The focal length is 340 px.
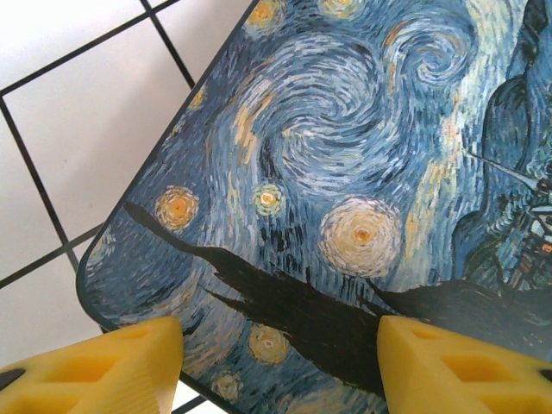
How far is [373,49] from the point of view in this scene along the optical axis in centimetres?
10.8

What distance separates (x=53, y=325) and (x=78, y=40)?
0.522 feet

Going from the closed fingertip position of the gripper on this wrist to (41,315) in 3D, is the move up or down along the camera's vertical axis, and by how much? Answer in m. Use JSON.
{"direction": "down", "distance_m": 0.020}

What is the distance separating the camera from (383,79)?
0.10 metres

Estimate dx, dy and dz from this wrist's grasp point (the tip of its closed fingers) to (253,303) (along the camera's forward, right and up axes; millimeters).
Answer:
(4, -7, 7)

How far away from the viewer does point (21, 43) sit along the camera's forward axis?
0.649 feet

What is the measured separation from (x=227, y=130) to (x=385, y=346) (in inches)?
3.02

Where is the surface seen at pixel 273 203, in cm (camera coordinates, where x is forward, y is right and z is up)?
(10.2, 0.0, 0.2)

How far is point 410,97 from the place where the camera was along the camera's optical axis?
0.10 metres

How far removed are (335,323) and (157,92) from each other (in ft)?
0.52

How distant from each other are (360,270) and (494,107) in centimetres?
6.2

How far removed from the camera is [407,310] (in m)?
0.09

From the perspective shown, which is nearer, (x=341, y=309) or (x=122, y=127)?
(x=341, y=309)

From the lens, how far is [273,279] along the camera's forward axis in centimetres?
9.8

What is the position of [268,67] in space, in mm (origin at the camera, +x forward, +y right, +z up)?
(110, -2, 46)

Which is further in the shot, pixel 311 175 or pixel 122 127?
pixel 122 127

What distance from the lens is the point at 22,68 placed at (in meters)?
0.20

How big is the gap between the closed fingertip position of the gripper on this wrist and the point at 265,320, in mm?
5

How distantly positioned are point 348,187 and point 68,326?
159 millimetres

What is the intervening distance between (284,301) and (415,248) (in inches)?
1.57

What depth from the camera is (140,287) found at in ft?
0.33

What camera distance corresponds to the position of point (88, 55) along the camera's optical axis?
0.638 feet

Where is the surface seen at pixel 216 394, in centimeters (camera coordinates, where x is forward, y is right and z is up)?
(9.4, -1.6, -5.2)

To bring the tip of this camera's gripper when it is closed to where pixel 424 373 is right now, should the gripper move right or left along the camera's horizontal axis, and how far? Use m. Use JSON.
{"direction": "right", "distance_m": 0.028}

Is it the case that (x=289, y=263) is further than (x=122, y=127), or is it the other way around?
(x=122, y=127)
